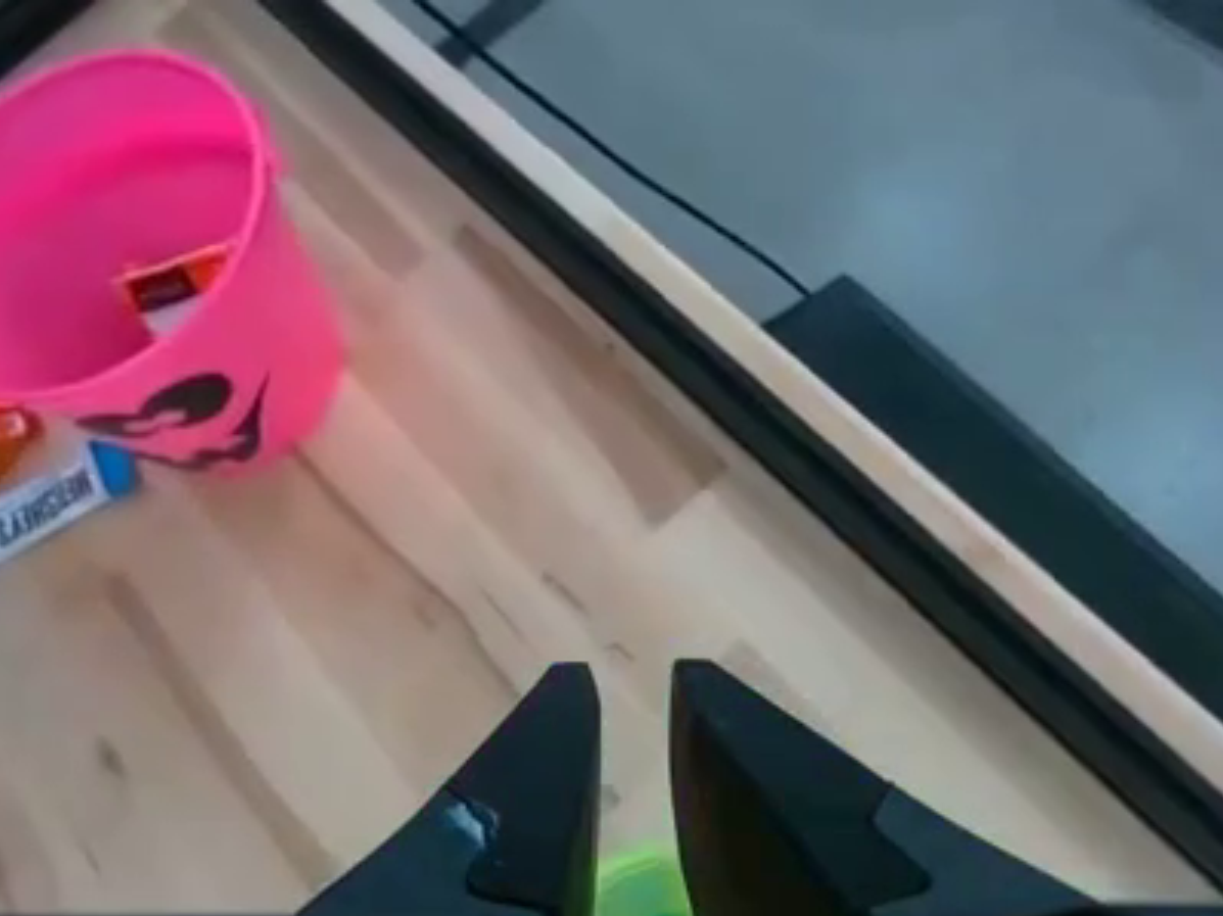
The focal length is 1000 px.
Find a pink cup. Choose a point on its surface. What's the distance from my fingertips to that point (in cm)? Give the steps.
Where the fingertips would meet: at (658, 717), depth ~ 10.9 cm
Pink cup: at (105, 173), depth ~ 41.4 cm
Ahead = object depth - fingertip depth = 41.4 - 10.9 = 30.5 cm
Right of the fingertips ~ -20.1 cm
Down from the fingertips ~ -17.5 cm
Total distance = sqrt(ahead**2 + right**2 + down**2) = sqrt(30.5**2 + (-20.1)**2 + (-17.5)**2) = 40.5 cm
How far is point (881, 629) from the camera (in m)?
0.366
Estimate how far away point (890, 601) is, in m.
0.369
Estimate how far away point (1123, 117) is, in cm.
132.9
